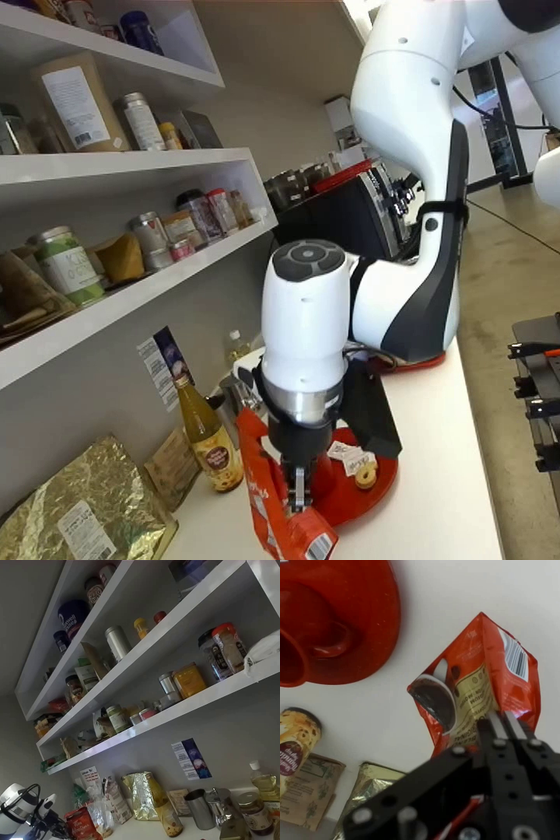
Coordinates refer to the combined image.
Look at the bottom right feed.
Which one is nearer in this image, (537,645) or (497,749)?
(497,749)

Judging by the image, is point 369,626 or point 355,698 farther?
point 355,698

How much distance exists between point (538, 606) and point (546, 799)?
233 millimetres

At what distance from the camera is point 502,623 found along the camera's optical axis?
0.297m

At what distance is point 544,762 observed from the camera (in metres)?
0.110

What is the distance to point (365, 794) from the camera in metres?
0.525

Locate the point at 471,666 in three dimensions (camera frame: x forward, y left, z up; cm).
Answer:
(17.8, -3.3, 2.1)

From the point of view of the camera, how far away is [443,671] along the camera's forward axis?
190 mm

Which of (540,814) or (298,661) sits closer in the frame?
(540,814)

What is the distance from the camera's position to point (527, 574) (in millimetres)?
258

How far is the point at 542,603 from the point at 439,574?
105 millimetres

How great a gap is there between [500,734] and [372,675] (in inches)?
11.37

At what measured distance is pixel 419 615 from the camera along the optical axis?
318 mm

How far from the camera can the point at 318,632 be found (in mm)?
317

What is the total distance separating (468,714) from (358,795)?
0.412 m

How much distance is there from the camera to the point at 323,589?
32.9cm

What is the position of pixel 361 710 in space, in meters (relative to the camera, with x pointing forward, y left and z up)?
(0.462, 0.092, -0.017)
